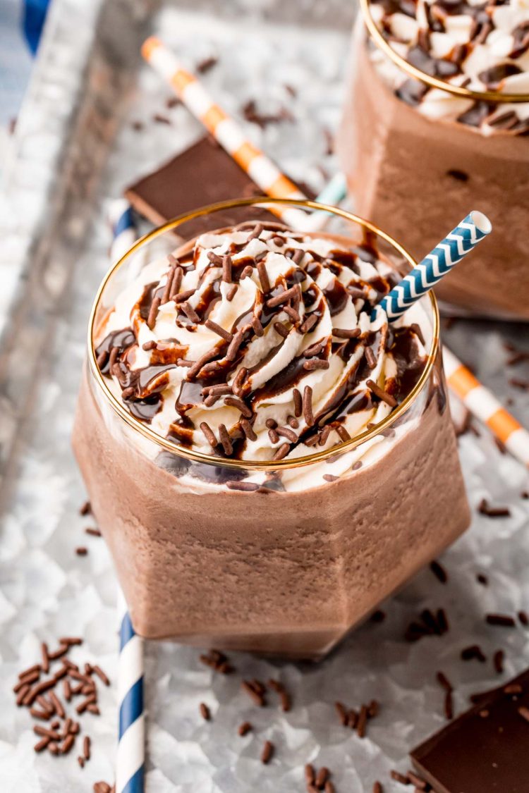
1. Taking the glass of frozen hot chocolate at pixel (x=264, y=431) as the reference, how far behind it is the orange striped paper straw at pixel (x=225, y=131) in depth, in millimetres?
155 mm.
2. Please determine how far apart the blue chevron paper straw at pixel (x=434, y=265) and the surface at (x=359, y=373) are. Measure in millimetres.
29 mm.
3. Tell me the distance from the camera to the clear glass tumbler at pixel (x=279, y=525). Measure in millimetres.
320 mm.
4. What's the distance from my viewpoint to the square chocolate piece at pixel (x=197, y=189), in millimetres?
464 mm.
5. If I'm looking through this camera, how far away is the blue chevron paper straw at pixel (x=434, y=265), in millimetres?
319 mm.
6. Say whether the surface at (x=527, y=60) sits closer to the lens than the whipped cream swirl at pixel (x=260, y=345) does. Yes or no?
No.
